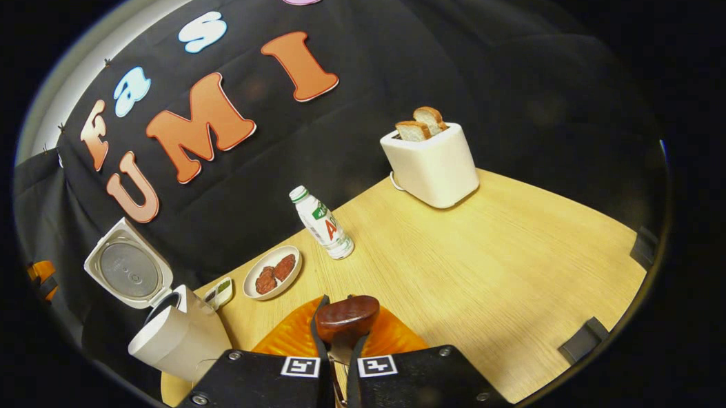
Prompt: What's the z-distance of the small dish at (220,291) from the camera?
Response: 528 millimetres

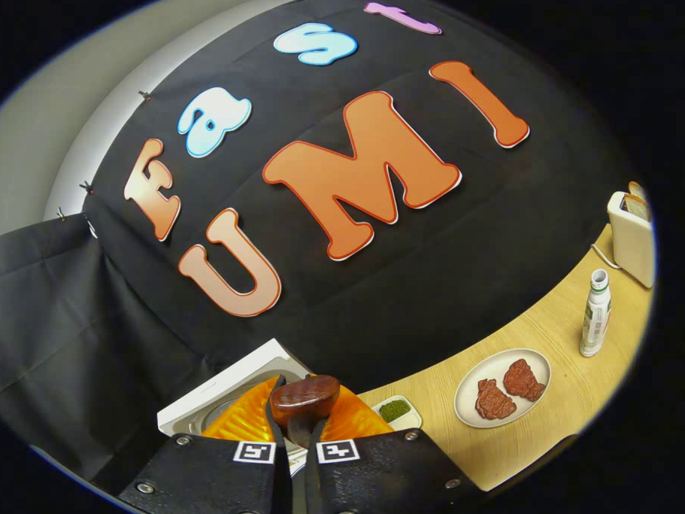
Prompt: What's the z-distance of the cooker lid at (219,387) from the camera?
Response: 199 millimetres

